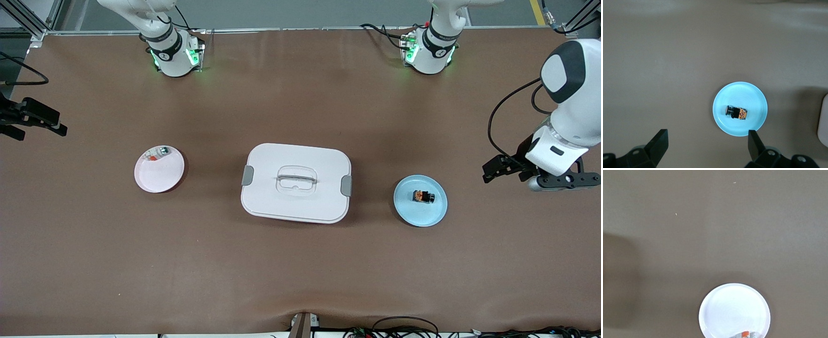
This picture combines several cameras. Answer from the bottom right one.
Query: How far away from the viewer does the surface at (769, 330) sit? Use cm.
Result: 62.0 centimetres
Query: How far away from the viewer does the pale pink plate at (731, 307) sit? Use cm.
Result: 62.8 centimetres
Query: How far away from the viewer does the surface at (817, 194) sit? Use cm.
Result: 60.2 centimetres
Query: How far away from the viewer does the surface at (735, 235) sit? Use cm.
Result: 62.8 centimetres
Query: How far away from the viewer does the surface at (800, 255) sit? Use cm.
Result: 60.8 centimetres
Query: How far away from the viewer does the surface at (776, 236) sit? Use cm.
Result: 61.5 centimetres
